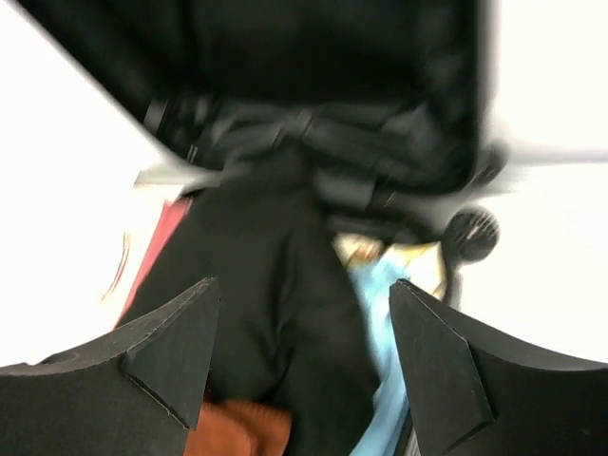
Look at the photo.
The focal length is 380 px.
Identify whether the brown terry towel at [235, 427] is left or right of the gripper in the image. Left
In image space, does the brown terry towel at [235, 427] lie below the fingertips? Yes
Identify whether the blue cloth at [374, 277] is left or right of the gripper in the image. Right
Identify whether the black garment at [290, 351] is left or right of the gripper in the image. Left
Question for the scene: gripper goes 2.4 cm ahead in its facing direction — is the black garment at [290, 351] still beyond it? Yes
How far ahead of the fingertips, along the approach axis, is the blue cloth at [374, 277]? 105 mm
